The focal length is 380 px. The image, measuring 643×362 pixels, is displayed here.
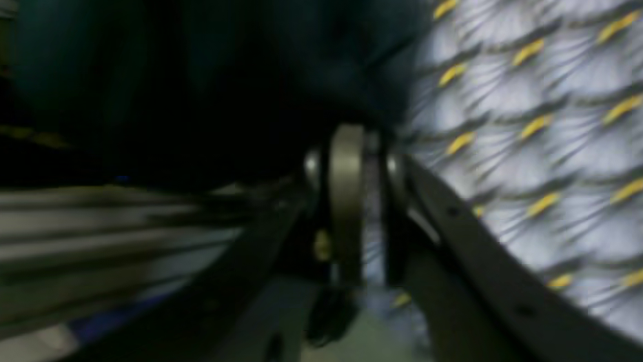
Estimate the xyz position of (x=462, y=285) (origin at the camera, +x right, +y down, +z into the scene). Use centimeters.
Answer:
(2.5, 1.8, 6.3)

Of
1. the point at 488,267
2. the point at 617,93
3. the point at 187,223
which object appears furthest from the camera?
the point at 187,223

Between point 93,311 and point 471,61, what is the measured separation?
0.270m

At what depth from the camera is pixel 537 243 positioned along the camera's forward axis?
131 mm

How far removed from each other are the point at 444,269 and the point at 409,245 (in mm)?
17

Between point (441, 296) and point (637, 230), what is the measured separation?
0.314 ft

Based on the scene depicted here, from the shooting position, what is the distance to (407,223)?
3.37 inches

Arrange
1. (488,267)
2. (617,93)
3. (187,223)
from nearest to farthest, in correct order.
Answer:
(488,267)
(617,93)
(187,223)

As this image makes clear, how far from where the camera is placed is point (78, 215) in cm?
26.2

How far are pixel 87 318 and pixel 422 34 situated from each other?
0.872 ft

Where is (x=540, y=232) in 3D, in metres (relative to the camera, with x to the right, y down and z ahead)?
(0.081, 0.019, 0.131)

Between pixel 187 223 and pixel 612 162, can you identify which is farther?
pixel 187 223

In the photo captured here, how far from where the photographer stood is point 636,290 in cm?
11.6

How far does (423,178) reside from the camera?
0.092m

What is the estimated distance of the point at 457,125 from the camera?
0.146 meters

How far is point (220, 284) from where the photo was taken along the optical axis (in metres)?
0.066

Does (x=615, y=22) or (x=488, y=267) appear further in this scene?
(x=615, y=22)

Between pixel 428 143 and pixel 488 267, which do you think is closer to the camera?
pixel 488 267

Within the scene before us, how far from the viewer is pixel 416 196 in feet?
0.281

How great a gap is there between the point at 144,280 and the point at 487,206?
241 millimetres

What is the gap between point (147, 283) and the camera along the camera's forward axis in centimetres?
28.4

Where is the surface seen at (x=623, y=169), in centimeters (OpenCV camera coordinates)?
(10.5, -0.4, 11.9)

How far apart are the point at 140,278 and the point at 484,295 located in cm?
27.1
